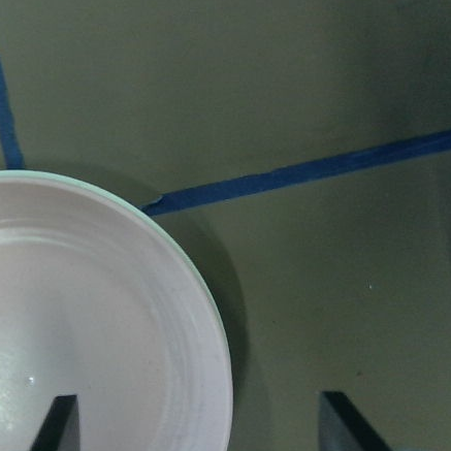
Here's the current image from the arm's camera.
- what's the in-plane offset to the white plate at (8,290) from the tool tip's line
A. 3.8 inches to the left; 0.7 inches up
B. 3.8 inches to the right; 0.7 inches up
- A
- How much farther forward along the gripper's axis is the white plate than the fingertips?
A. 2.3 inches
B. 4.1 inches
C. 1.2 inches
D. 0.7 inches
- B
